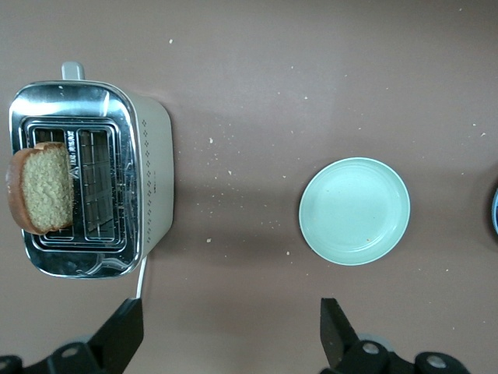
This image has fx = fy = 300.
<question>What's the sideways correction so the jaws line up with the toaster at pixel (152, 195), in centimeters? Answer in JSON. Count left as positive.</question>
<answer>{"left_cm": 13}</answer>
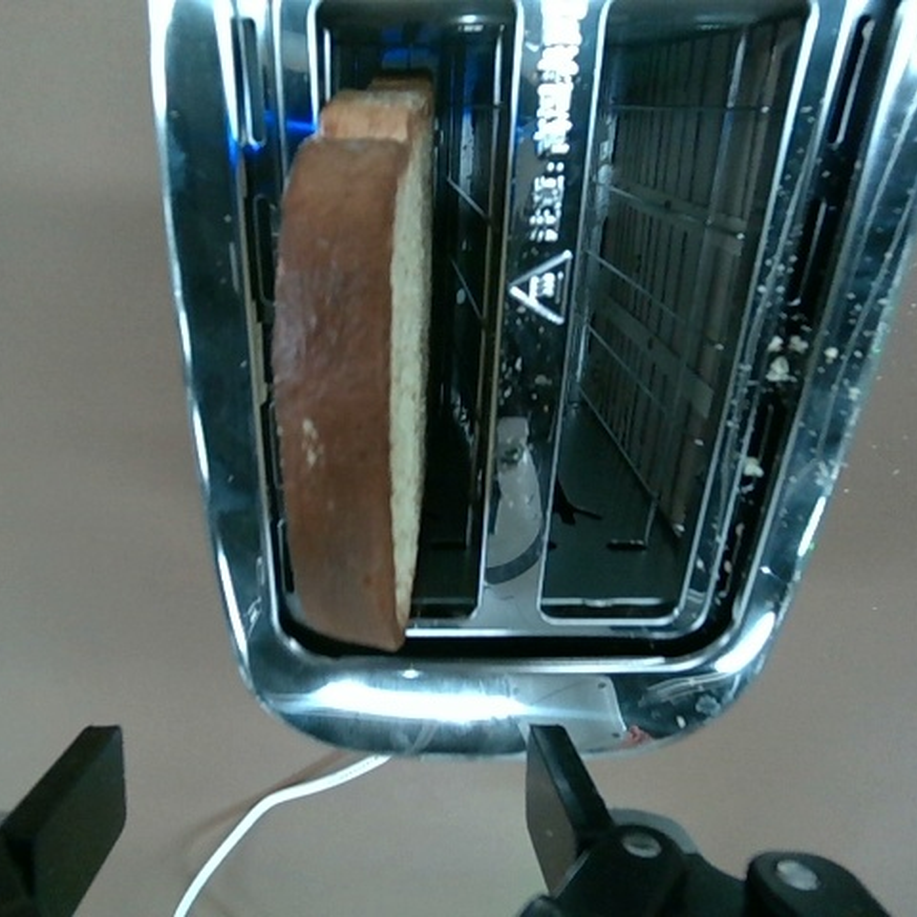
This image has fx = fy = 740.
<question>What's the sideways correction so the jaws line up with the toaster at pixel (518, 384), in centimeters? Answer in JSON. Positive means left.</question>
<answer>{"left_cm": -4}</answer>
